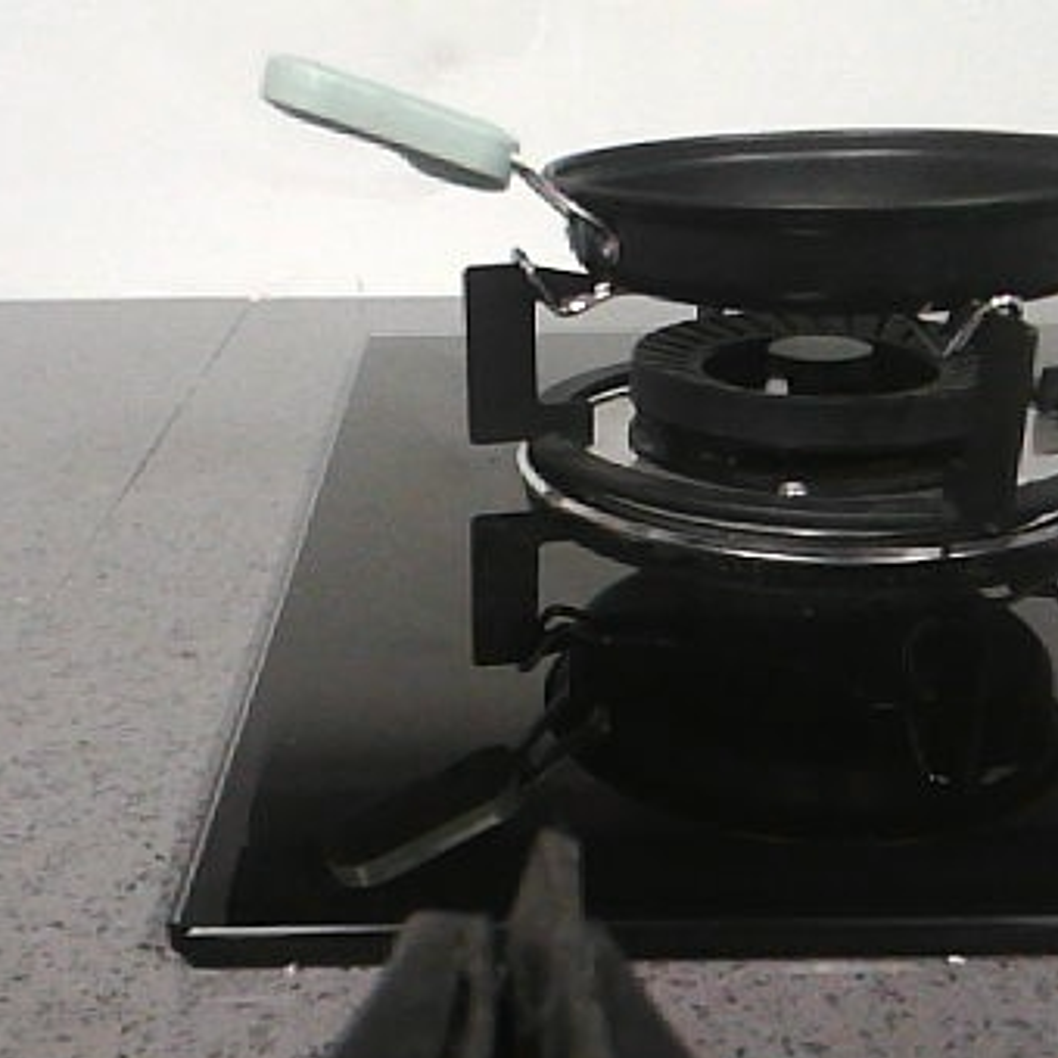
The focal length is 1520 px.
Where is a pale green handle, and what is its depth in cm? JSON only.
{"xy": [462, 147], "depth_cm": 37.2}
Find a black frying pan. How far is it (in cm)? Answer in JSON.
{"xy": [847, 219], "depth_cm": 35.2}
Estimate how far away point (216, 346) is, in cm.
62.0
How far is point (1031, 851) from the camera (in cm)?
26.6
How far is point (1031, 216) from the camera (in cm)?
35.8
